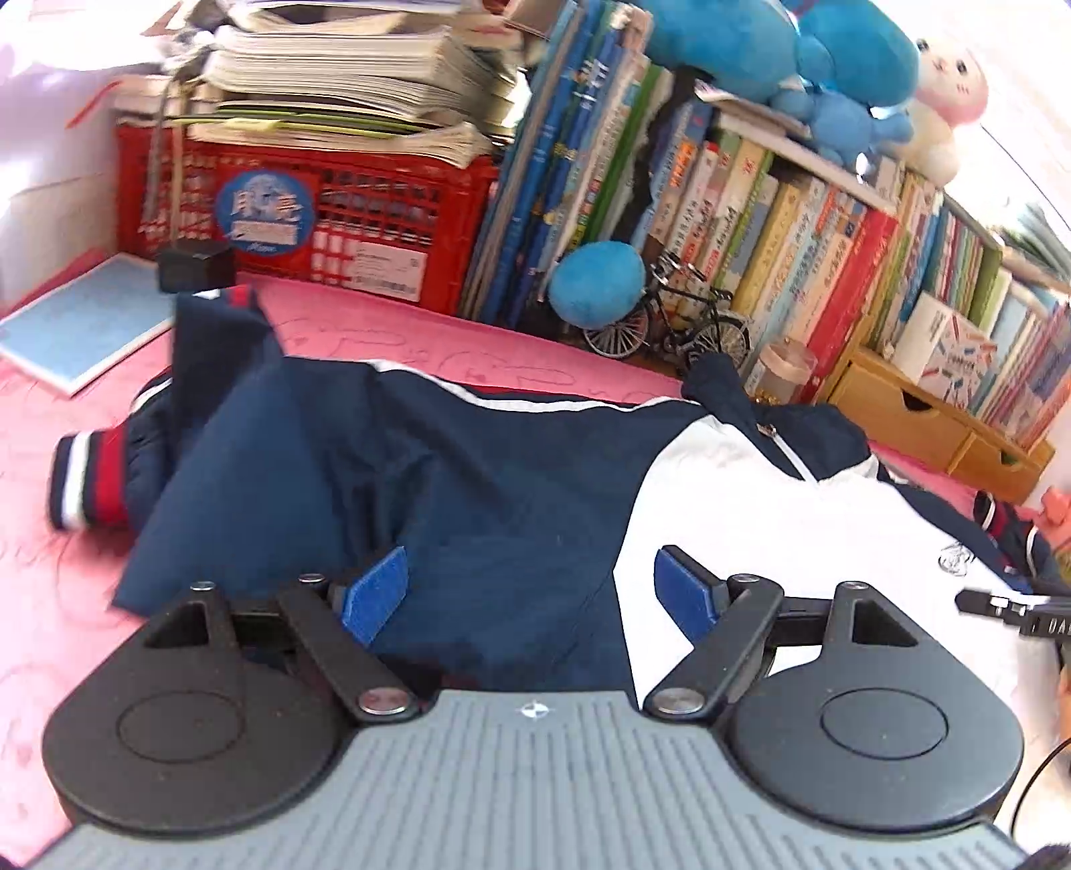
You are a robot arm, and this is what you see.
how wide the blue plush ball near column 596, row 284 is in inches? roughly 3.1 in
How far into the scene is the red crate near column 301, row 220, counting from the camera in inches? roughly 13.7 in
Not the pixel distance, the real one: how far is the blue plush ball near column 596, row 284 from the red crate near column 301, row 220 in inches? roughly 9.6 in
